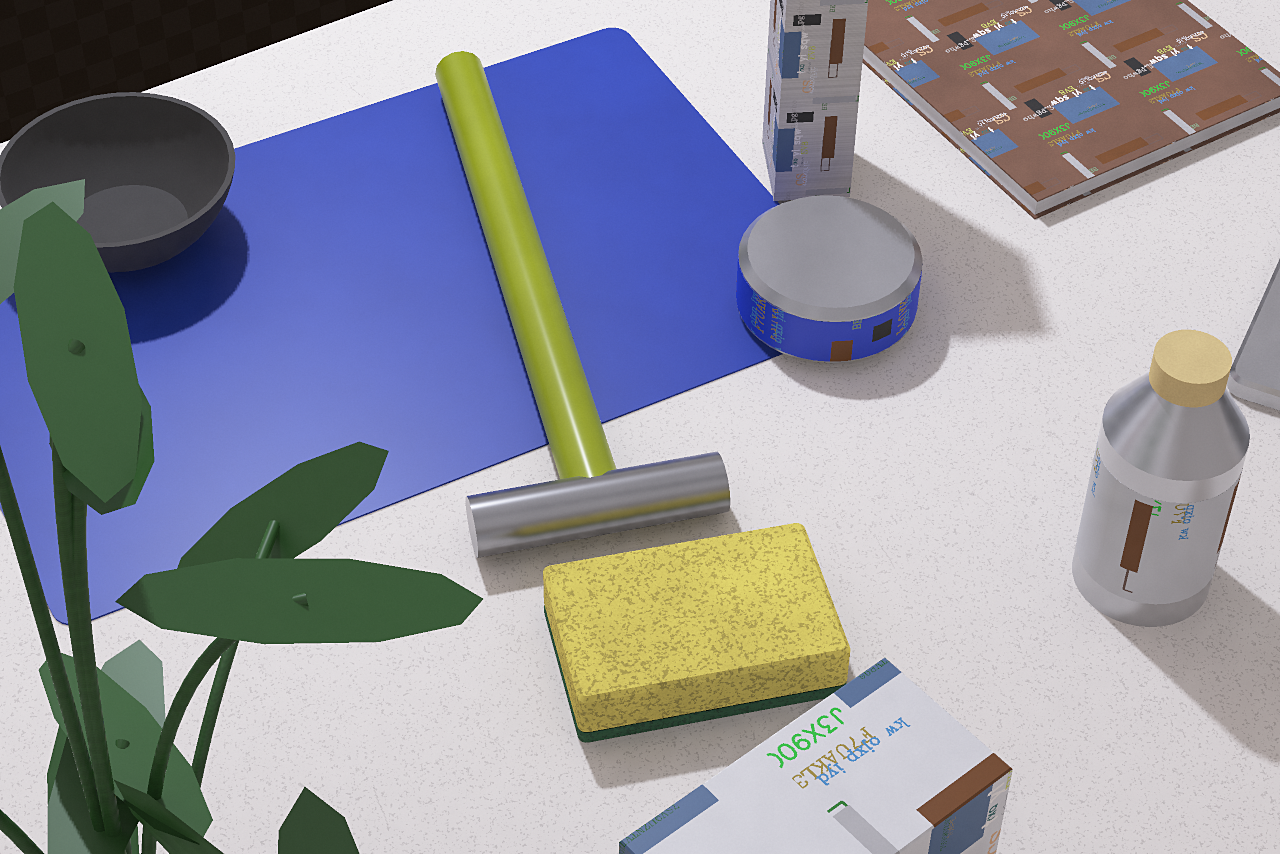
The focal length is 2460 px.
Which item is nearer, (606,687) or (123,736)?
(123,736)

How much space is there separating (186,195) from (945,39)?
0.40 m

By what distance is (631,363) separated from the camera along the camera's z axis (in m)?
1.13

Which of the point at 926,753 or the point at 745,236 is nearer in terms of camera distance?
the point at 926,753

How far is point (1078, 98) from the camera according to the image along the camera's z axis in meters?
1.25

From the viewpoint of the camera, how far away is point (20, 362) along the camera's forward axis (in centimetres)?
112.9

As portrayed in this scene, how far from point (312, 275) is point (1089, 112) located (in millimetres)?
399

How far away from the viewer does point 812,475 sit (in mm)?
1086

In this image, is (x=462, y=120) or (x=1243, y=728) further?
(x=462, y=120)

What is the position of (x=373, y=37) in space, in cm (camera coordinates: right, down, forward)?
(-14.1, -20.6, 130.1)

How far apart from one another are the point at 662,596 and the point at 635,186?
0.29m

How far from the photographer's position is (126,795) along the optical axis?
651 mm

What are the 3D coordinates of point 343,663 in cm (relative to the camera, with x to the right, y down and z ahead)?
(-12.2, 9.7, 101.1)

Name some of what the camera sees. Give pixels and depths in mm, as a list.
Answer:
- can (828, 279): 1121 mm
- bowl (128, 171): 1209 mm

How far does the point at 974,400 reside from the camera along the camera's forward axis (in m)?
1.12

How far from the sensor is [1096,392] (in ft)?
3.69

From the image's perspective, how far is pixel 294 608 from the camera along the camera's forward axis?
61.3 centimetres

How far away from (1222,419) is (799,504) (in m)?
0.20
